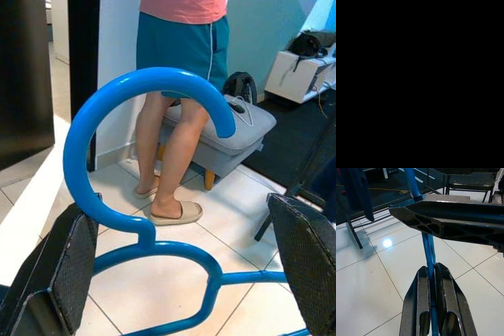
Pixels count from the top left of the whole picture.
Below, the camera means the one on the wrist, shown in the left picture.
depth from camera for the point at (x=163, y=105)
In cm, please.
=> 105.7 centimetres.
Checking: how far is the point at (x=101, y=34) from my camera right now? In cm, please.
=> 100.9 centimetres.
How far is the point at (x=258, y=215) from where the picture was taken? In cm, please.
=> 128.6 centimetres.
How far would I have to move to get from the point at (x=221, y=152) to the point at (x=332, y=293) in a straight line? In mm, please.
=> 1140 millimetres.
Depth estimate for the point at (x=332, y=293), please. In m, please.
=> 0.069 metres.
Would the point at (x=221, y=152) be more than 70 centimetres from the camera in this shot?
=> Yes.
